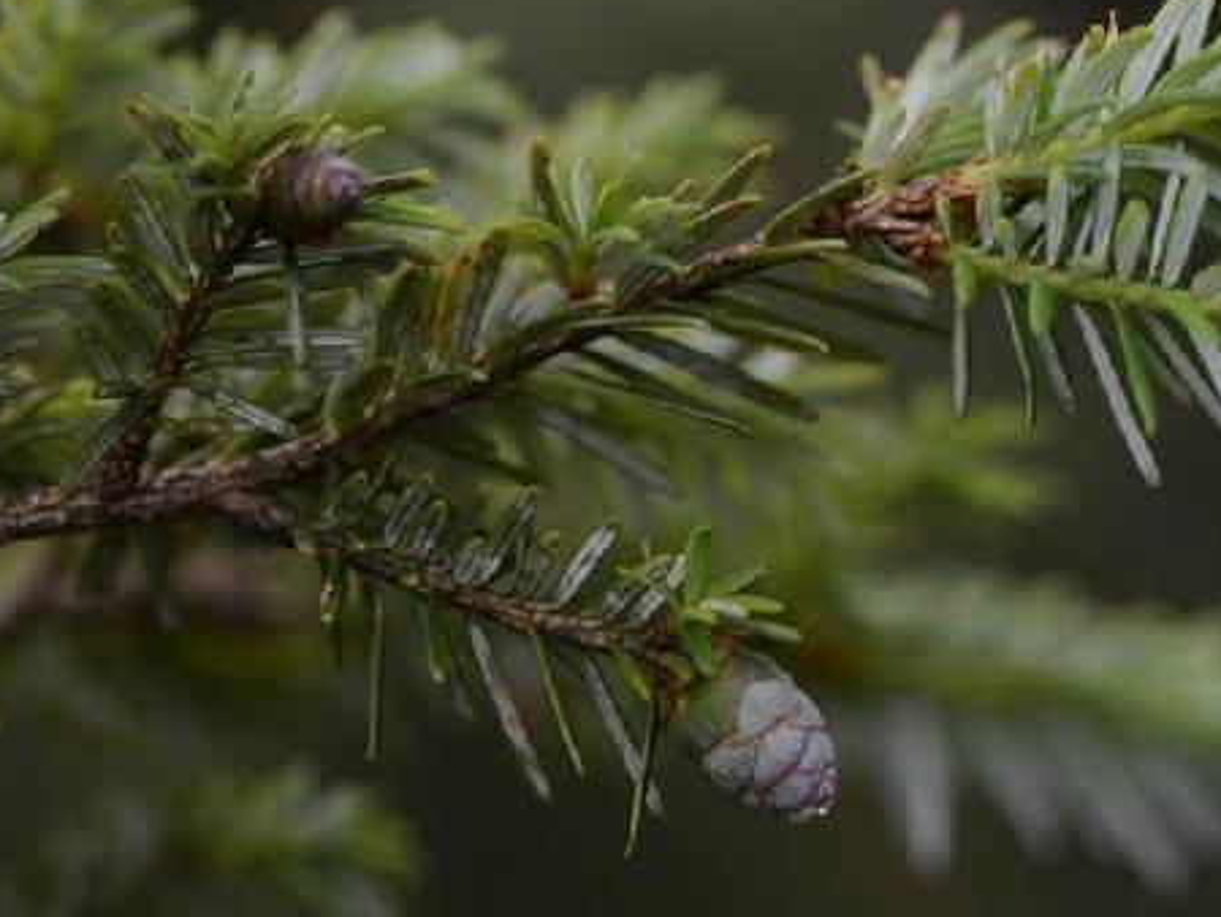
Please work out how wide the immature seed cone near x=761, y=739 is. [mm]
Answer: 11 millimetres
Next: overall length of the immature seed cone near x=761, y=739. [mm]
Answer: 15 millimetres
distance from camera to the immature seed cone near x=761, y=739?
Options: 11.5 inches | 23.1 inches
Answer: 11.5 inches
